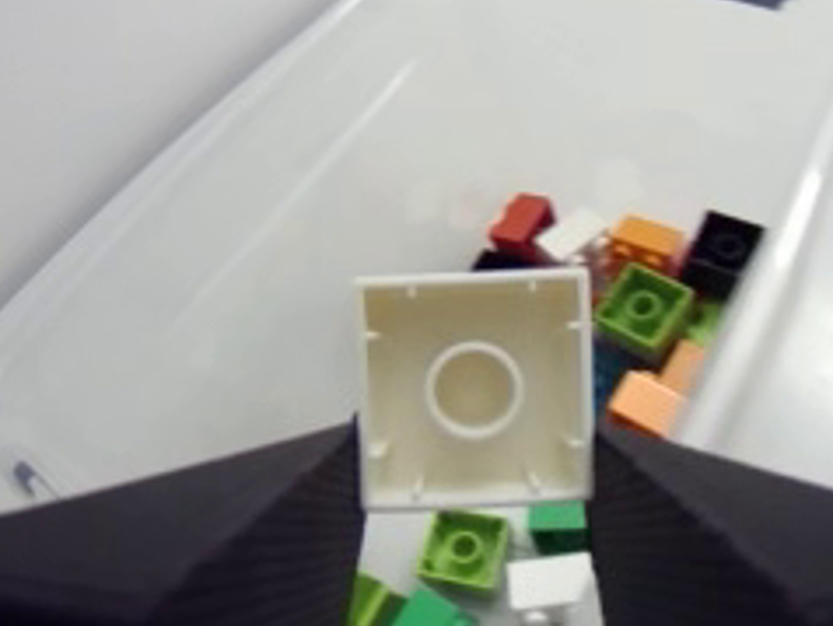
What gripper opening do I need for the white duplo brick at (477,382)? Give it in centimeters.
approx. 3.0 centimeters
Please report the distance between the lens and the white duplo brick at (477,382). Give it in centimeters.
approx. 10.4 centimeters
